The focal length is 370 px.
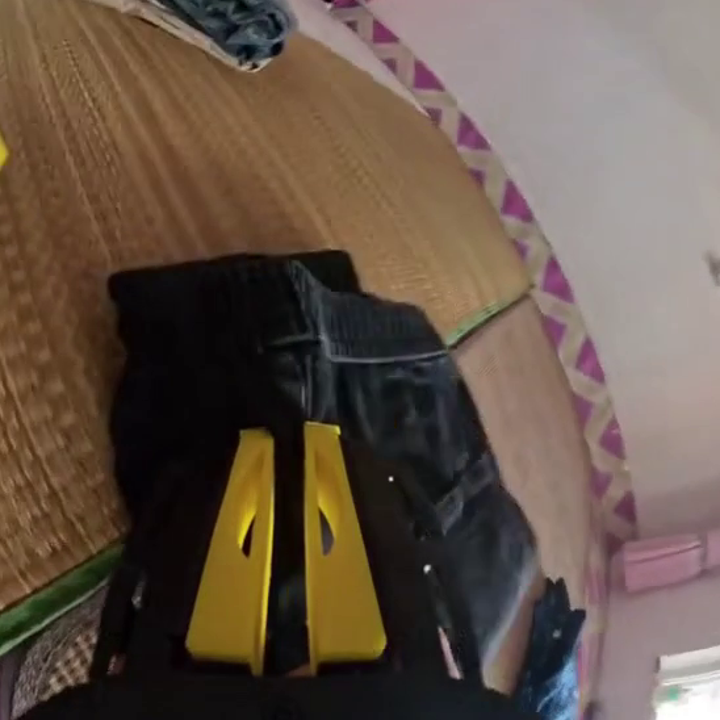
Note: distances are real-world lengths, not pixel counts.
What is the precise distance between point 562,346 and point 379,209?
162.0 cm

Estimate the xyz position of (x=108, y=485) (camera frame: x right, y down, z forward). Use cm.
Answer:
(-14.3, 6.8, 17.3)

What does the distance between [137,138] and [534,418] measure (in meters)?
1.00

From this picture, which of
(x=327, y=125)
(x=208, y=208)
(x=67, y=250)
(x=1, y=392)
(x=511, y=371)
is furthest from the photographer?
(x=511, y=371)

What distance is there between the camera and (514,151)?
1.72m

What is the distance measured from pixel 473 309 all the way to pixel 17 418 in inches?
31.18

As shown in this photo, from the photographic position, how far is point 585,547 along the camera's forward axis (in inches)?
44.01

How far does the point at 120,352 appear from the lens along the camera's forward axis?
0.21 m

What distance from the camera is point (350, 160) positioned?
24.05 inches

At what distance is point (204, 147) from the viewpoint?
343 millimetres

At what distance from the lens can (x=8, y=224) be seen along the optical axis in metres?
0.17

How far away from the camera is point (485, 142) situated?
177.1 centimetres

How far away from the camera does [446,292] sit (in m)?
0.69

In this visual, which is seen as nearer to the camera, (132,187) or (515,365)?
(132,187)

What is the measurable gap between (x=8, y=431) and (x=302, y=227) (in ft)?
1.14

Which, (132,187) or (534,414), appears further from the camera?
(534,414)

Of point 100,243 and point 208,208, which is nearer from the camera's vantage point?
point 100,243

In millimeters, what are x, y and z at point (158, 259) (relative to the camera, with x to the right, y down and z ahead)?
(-148, -81, 254)

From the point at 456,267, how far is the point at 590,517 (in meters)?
1.22

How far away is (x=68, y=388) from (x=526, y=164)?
2.11 metres

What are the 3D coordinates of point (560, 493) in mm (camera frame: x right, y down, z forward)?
(595, 356, 973)

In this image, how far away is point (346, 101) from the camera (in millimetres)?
795

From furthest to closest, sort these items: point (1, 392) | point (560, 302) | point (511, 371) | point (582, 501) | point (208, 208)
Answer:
point (560, 302) → point (582, 501) → point (511, 371) → point (208, 208) → point (1, 392)
